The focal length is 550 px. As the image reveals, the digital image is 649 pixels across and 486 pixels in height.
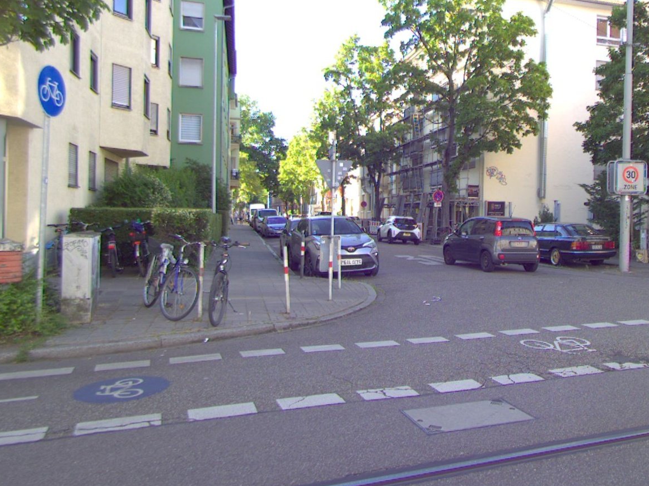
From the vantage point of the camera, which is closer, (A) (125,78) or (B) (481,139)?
(A) (125,78)

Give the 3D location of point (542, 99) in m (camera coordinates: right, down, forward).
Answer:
(11.61, -7.38, 27.88)

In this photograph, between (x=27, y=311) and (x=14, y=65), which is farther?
(x=14, y=65)

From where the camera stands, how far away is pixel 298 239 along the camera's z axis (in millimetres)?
12492

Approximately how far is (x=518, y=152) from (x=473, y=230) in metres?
18.8

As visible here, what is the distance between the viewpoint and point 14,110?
1052 cm

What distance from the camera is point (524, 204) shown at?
32151mm

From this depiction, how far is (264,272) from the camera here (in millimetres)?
13118

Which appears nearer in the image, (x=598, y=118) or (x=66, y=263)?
(x=66, y=263)

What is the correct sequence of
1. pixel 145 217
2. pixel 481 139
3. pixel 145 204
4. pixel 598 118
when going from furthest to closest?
pixel 481 139, pixel 598 118, pixel 145 204, pixel 145 217

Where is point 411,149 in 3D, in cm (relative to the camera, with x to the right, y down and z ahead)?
(686, -706, 4257)

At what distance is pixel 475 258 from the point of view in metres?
15.4

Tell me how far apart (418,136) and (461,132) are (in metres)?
13.9

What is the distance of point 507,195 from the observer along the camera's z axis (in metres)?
32.0

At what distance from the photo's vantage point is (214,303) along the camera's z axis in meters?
8.53

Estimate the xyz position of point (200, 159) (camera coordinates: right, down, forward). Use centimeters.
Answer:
(-662, -443, 3105)

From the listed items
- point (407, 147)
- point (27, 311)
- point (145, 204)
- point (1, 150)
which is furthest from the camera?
point (407, 147)

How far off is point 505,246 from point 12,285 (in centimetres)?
1098

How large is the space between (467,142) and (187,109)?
1548 cm

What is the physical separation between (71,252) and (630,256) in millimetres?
17667

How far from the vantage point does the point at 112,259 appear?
12257mm

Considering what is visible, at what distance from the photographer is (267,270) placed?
13.7 metres

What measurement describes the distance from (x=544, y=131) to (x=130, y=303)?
96.8 feet
